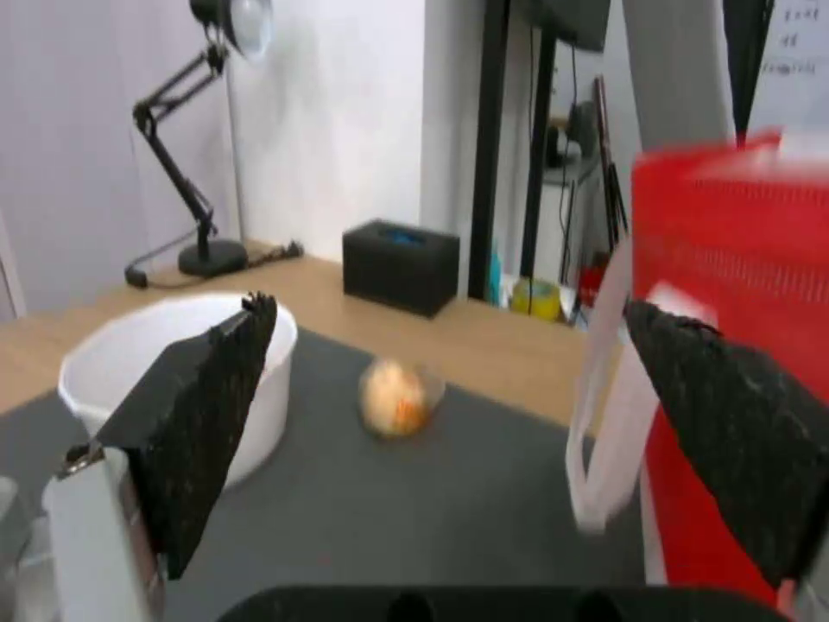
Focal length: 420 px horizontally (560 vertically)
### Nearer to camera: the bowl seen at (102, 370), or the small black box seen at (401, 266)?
The bowl is in front.

